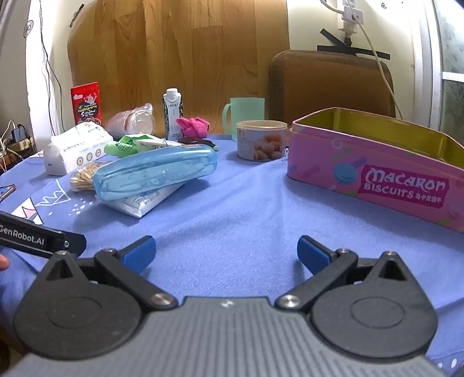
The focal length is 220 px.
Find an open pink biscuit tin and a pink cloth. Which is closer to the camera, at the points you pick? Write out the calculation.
Open pink biscuit tin: at (377, 170), depth ≈ 19.1 cm
Pink cloth: at (193, 126), depth ≈ 50.8 cm
Depths: 19.1 < 50.8
Closer to the camera: open pink biscuit tin
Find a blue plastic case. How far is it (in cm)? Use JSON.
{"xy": [157, 172], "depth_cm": 22.2}
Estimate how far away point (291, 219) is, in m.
0.19
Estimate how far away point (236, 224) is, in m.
0.19
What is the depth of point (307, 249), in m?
0.12
